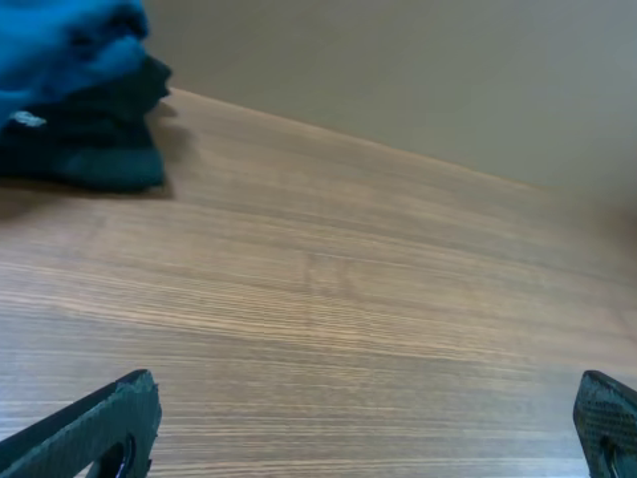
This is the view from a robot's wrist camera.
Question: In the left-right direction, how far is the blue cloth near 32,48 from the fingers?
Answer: 22.9 centimetres to the left

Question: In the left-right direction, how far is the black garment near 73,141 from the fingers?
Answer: 23.5 centimetres to the left

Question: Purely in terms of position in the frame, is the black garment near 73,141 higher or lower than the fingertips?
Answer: higher

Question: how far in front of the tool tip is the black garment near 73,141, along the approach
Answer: 26.5 centimetres

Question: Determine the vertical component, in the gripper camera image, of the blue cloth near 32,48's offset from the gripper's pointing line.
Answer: 6.2 centimetres up

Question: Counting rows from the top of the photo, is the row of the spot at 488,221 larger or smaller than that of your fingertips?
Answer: smaller

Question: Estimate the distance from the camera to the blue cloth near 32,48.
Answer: 28.8 centimetres

